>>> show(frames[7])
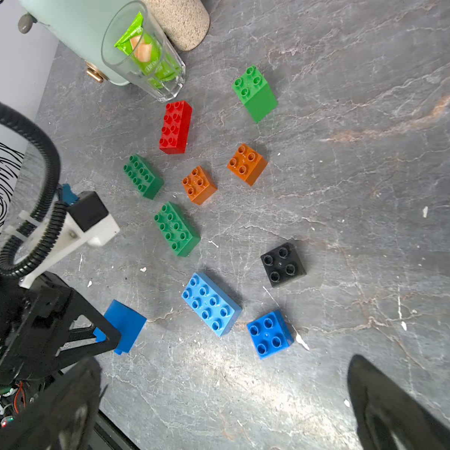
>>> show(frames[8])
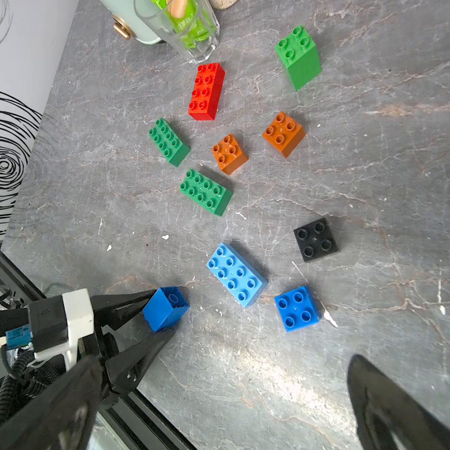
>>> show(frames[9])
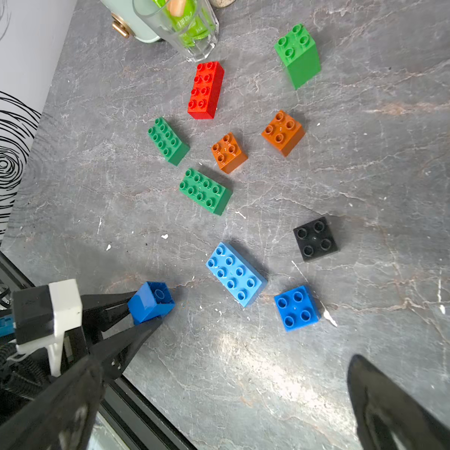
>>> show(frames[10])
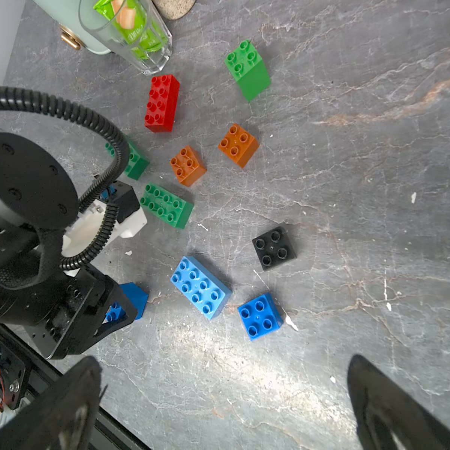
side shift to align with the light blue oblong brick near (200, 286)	1.0 inches to the left
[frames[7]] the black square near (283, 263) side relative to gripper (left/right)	right
